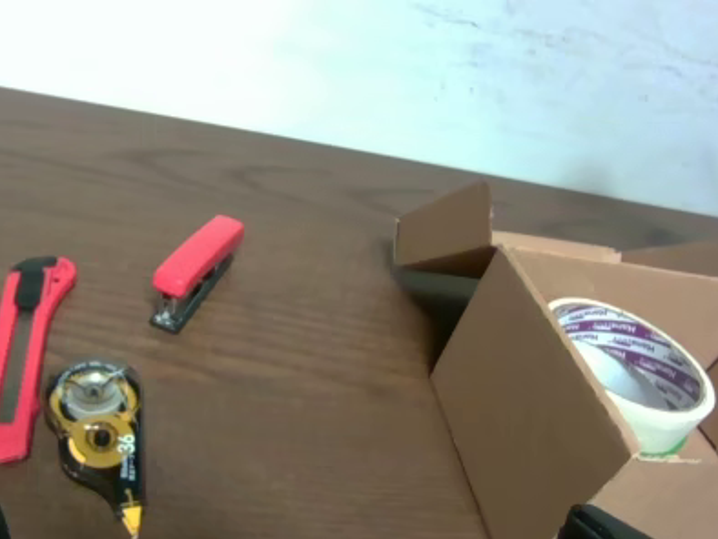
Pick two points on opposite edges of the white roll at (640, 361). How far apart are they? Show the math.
True span ≈ 8.2 cm
Edge pixels: (604, 304), (688, 435)
Apparent span = √((688 - 604)² + (435 - 304)²) = 156 px
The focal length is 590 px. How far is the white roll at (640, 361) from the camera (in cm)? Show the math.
Distance from the camera = focal length × true span / apparent span = 590 × 8.2 / 156 = 31.0 cm
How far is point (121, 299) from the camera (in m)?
0.363
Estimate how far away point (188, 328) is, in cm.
35.6
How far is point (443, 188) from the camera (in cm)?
59.3
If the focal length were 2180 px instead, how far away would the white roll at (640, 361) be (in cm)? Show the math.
Distance from the camera = focal length × true span / apparent span = 2180 × 8.2 / 156 = 114.6 cm
